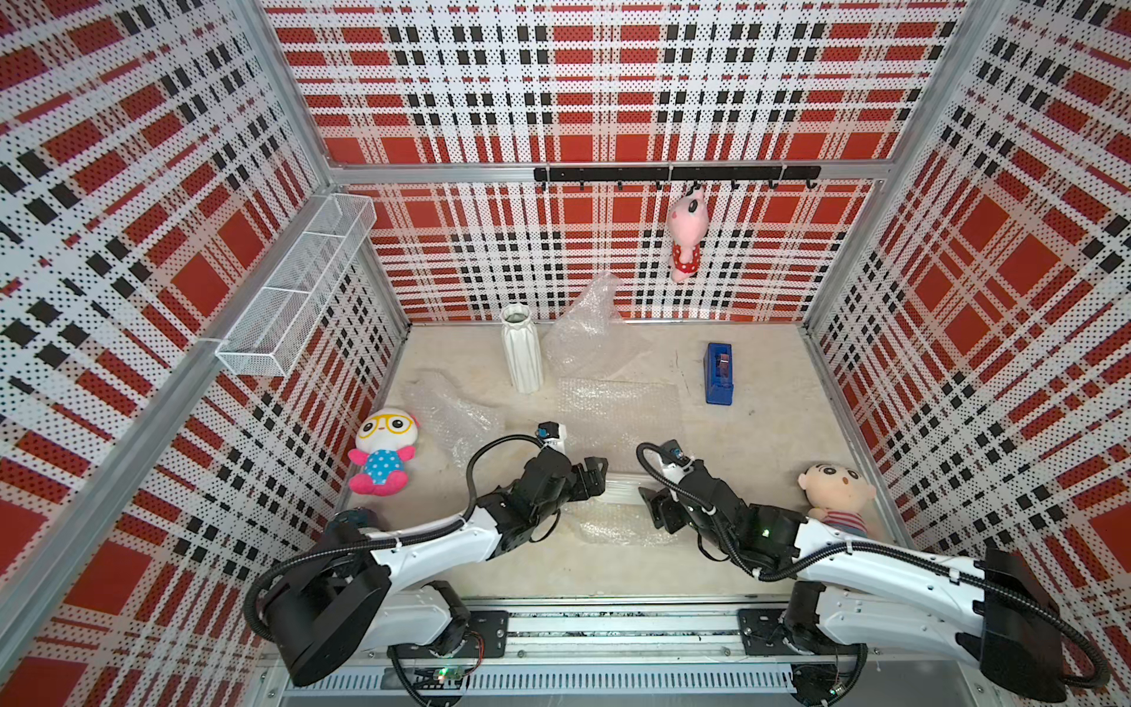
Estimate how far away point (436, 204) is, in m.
0.99
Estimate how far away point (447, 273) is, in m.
1.16
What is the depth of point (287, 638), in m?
0.42
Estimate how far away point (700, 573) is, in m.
0.82
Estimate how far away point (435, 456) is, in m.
0.95
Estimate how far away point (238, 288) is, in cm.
69.4
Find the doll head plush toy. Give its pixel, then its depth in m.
(838, 496), 0.841 m
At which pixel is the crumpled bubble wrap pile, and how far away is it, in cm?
(592, 339), 120.0 cm
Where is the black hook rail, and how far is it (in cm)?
(582, 174), 89.8 cm
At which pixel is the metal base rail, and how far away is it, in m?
(497, 643), 0.737 m
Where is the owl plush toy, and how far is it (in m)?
(387, 438), 0.927 m
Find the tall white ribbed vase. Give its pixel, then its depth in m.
(522, 350), 0.968 m
